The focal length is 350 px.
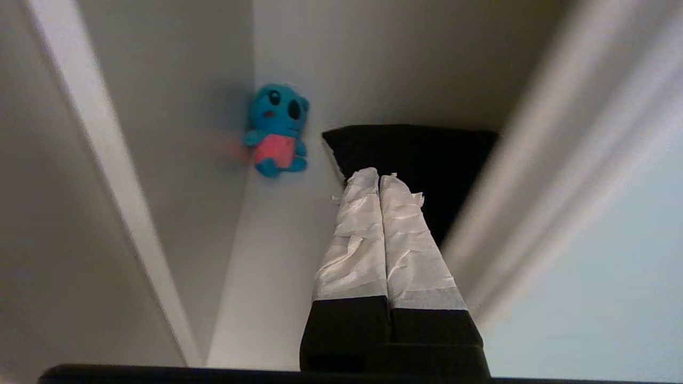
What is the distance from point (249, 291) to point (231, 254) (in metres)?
0.078

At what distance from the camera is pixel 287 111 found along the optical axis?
27.13 inches

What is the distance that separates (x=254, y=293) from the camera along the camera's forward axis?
515 millimetres

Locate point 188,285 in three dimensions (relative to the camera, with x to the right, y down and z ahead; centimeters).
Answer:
(-16.6, 9.6, 37.7)

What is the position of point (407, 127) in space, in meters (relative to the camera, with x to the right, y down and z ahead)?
(0.142, -0.149, 0.743)

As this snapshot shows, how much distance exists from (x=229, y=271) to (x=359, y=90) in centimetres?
41.8

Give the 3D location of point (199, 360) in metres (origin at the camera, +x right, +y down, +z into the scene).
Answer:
(-0.174, 0.202, 0.427)

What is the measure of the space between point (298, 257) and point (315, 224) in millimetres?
76

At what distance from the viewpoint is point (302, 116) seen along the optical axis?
710 millimetres

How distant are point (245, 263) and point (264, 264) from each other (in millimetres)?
32

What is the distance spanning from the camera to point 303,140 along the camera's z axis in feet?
2.484

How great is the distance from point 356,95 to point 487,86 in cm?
27.0

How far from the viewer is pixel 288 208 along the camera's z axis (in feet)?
2.119

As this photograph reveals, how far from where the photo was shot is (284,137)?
686 mm

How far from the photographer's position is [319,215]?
0.632m

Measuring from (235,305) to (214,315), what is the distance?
0.034 meters

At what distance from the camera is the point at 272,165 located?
0.692 metres

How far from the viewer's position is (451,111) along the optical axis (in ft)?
2.410
